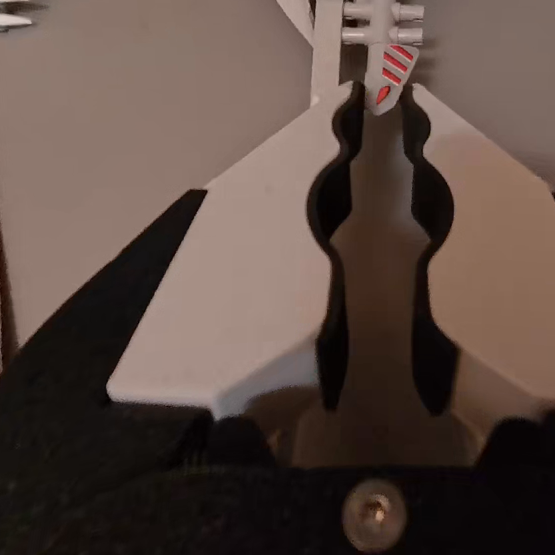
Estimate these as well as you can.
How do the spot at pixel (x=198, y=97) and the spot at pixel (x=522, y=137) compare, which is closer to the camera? The spot at pixel (x=522, y=137).
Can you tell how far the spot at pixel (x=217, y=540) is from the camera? 2.2 in.
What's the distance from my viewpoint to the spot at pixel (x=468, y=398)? 2.8 in.
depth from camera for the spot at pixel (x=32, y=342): 3.2 in.
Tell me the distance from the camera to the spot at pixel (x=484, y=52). 6.4 in.
